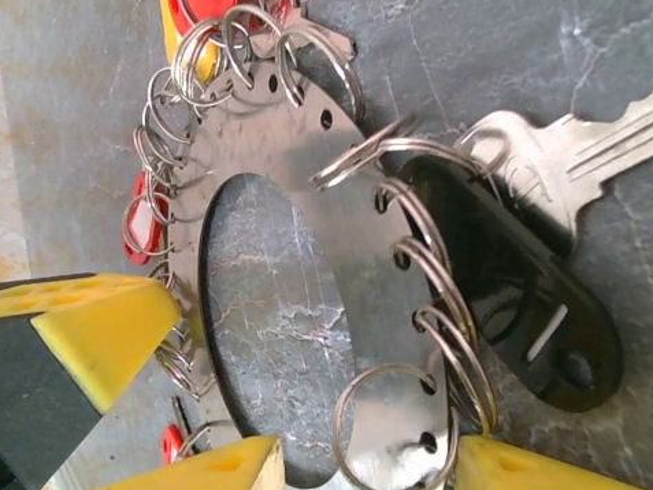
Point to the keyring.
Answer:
[349, 210]

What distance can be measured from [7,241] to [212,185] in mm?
549

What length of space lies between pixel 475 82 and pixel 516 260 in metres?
0.029

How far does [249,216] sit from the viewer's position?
0.154 m

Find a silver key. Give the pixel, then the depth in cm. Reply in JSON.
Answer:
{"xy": [637, 114], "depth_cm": 6.4}

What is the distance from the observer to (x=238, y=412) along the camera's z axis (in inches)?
7.05

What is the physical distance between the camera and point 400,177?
0.097 metres

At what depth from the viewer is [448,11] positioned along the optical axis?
0.285ft

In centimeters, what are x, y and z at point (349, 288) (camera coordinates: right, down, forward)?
(0.5, 0.9, 11.6)

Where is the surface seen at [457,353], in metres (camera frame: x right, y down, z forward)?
(0.023, 0.019, 0.090)

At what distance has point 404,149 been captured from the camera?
9.9 cm

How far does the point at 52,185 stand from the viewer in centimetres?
40.0

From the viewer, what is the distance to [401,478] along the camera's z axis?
0.105 metres

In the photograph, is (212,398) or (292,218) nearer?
(292,218)

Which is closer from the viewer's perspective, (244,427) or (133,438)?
(244,427)

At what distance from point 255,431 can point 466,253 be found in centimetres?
11.3

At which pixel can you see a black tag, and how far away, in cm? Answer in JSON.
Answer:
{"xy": [514, 278], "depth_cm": 7.8}

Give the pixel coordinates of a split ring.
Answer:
[397,429]

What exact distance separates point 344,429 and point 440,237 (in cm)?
6.2

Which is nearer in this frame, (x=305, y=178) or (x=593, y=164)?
(x=593, y=164)

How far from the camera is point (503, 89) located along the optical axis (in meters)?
0.080
